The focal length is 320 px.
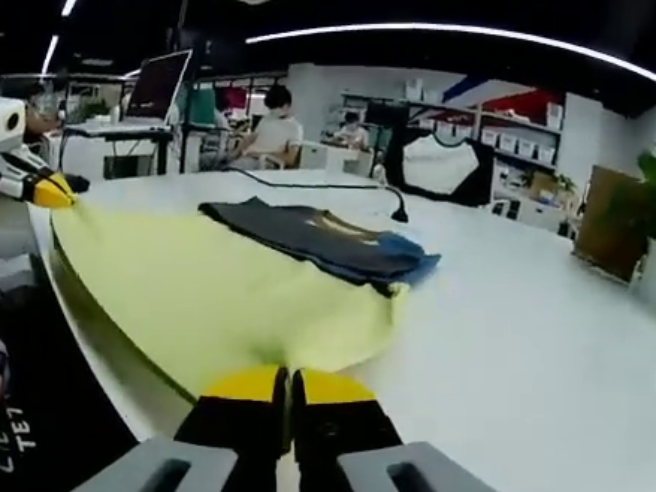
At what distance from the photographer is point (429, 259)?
0.410 m

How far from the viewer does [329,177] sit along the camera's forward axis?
3.622 ft

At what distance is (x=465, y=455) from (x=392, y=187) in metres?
1.075

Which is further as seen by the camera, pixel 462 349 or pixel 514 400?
pixel 462 349

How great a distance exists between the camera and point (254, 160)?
2.479 m

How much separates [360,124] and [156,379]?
16.069 ft

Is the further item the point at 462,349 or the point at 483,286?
the point at 483,286

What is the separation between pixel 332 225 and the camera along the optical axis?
50.7 cm

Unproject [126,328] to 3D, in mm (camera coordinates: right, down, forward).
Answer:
(-123, 54, 162)

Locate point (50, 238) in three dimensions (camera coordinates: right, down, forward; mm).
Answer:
(-331, -2, 270)

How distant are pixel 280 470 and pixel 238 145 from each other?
9.053ft

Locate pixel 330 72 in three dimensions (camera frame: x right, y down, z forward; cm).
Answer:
(13.8, -347.3, 567.0)

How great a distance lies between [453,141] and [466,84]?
4495 millimetres

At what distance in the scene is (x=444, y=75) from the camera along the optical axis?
15.461 feet

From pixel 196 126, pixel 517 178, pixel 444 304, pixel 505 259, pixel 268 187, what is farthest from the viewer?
pixel 517 178

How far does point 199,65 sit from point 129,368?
2.195 m

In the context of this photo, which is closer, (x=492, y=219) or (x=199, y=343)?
(x=199, y=343)

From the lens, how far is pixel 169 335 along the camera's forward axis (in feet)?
0.569

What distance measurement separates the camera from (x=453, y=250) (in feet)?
1.700

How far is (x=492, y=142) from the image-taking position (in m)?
4.324

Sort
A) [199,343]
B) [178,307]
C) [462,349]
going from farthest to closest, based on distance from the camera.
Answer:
[462,349], [178,307], [199,343]

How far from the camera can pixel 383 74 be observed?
5.217 m

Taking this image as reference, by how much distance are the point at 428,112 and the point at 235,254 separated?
5.519 meters
